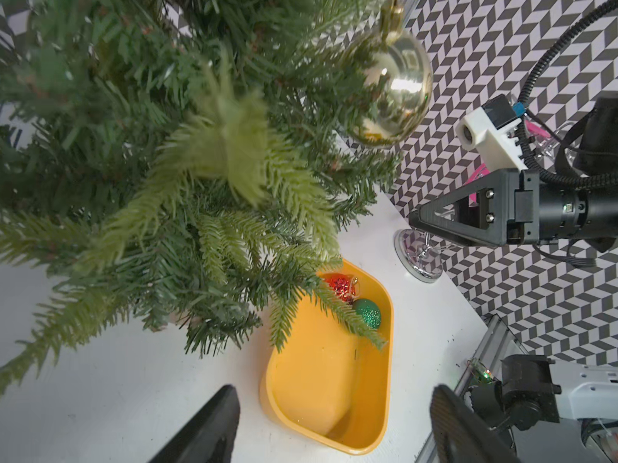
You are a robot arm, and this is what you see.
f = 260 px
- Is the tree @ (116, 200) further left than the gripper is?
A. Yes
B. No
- A
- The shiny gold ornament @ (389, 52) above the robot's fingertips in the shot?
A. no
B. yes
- B
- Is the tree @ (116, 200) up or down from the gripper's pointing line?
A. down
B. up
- B
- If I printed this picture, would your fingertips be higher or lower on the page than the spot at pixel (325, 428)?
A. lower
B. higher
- B
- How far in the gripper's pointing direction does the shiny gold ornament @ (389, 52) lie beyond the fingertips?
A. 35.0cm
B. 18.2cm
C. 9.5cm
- C
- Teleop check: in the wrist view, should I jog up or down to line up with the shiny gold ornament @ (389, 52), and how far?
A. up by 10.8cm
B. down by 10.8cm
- A
